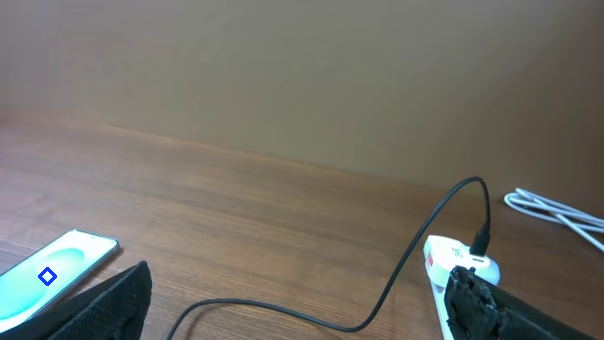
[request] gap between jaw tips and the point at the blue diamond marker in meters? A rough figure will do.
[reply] 0.33 metres
